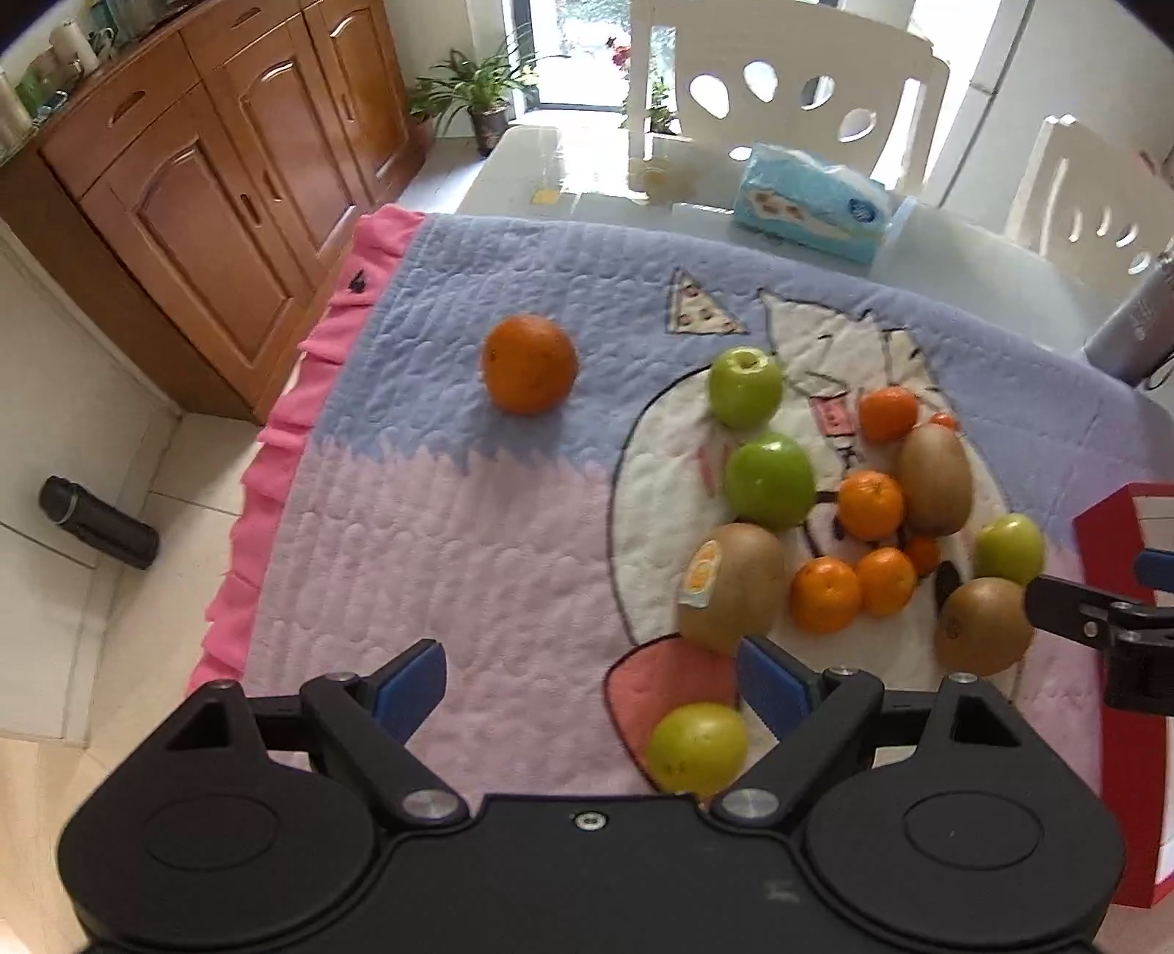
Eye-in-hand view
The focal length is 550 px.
**Judging from the image, how far is the wooden cabinet near x=221, y=184 from the cat-print quilt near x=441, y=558?**
They're about 1098 millimetres apart.

**Camera distance of the wooden cabinet?**
Maybe 784 millimetres.

**Would you mind estimating how wide the large orange is?**
Around 53 millimetres, I'd say.

**Which is closest to the camera between the cat-print quilt and the blurred green apple?**
The blurred green apple is nearer the lens.

